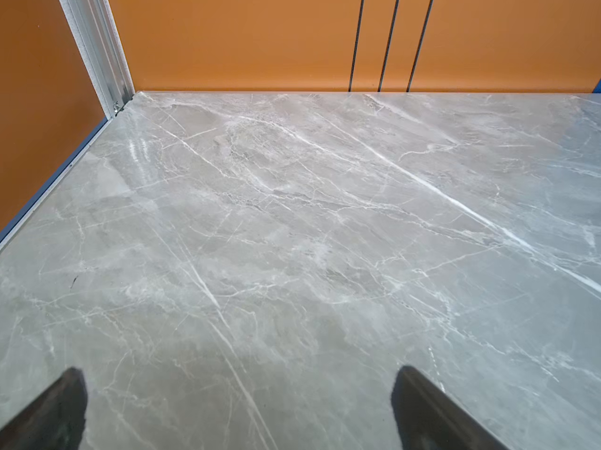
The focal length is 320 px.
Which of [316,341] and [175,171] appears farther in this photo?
[175,171]

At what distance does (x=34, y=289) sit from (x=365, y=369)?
22.5cm

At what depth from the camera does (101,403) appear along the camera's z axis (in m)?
0.16

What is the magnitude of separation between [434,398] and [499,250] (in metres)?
0.19

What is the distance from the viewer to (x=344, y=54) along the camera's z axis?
1.342ft

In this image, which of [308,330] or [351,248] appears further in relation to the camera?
[351,248]

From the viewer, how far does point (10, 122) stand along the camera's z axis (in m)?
0.28

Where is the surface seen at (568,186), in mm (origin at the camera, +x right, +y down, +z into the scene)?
(206, -30, 292)

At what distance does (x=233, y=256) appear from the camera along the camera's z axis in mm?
229

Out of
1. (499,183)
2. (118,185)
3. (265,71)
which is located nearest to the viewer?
(118,185)

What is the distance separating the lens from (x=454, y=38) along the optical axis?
0.40 metres

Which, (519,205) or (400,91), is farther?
(400,91)

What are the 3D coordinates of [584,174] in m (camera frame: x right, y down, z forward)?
(0.226, -0.041, 0.304)

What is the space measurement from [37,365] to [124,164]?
18.6cm

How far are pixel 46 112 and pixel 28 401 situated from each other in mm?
309

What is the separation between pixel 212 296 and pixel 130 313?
54 mm

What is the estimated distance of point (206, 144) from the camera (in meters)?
0.32

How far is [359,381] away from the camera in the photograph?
0.18m

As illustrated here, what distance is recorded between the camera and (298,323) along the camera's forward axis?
0.20m

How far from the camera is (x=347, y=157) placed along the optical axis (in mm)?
312

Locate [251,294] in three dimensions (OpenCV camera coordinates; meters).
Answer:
(-0.034, 0.043, 0.210)

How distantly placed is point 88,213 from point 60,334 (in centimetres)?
10.5

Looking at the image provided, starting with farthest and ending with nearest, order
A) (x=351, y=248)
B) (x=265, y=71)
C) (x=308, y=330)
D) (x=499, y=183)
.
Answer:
(x=265, y=71)
(x=499, y=183)
(x=351, y=248)
(x=308, y=330)
